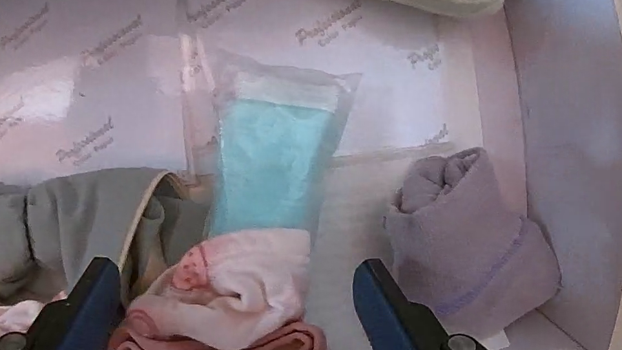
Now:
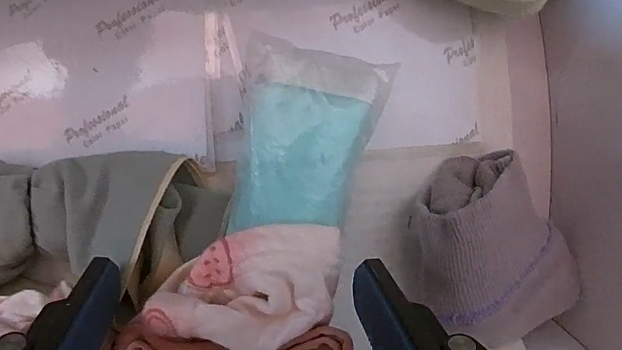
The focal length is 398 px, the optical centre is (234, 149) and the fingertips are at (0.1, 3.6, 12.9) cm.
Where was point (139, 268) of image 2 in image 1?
[127, 274]
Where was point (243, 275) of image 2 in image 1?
[217, 277]
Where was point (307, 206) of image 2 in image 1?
[275, 210]
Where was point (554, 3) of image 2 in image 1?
[516, 2]
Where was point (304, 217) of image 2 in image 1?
[273, 221]
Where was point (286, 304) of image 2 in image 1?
[258, 302]
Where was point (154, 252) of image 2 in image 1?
[141, 259]
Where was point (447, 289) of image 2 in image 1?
[416, 283]
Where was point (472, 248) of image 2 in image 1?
[439, 243]
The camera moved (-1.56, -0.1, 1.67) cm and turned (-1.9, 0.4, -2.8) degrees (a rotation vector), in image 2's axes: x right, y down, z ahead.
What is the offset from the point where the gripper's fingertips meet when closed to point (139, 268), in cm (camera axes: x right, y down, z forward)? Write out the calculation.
Same point in image 1: (127, 274)
Lens distortion: too large to triangulate
Estimated depth ≈ 20.4 cm
Right of the camera ≈ -5.2 cm
Down from the camera ≈ 6.4 cm
Offset = (right, down, depth) − fingertips = (-5.2, 6.4, 20.4) − (0.1, 3.6, 12.9) = (-5.3, 2.8, 7.5) cm
Between the fingers? no
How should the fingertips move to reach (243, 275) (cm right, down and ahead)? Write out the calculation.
Same point in image 1: (217, 277)
Lens distortion: small
Without the rotation = (217, 277) rotated by (1.9, -0.4, 2.8) degrees = (209, 262)
Disparity in x = 209 − 243 = -34 px
Pixels from centre = 209 − 234 = -25 px
Depth = (focal length × move right − pixels from centre × move ahead) ÷ disparity = (398 × (-1.56) − (-25) × 1.67) ÷ (-34) = (-620.88 − (-41.75)) ÷ (-34) = -579.13 ÷ (-34) = 17.0 cm
Right of the camera ≈ 0.4 cm
Down from the camera ≈ 5.6 cm
Offset = (right, down, depth) − fingertips = (0.4, 5.6, 17.0) − (0.1, 3.6, 12.9) = (0.3, 2.0, 4.1) cm
Between the fingers? no
